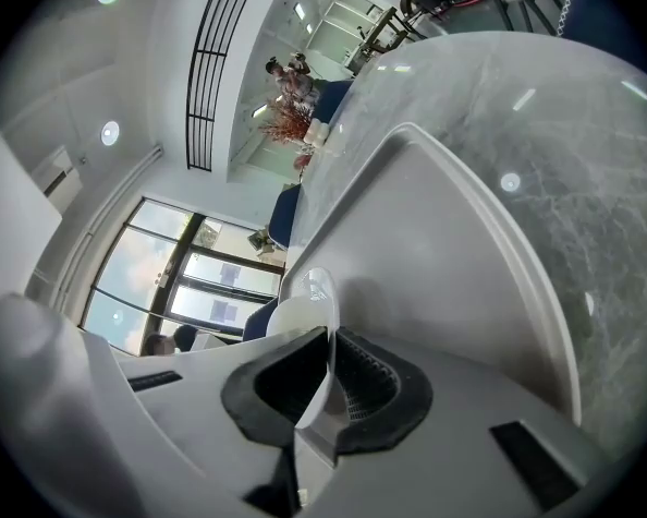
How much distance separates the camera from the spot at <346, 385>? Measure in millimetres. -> 90 millimetres.
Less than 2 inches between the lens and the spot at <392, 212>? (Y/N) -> N.
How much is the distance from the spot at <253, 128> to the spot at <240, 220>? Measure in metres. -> 3.075 metres.
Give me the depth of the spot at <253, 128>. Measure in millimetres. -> 4060 millimetres.
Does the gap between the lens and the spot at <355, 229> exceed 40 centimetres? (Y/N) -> N.
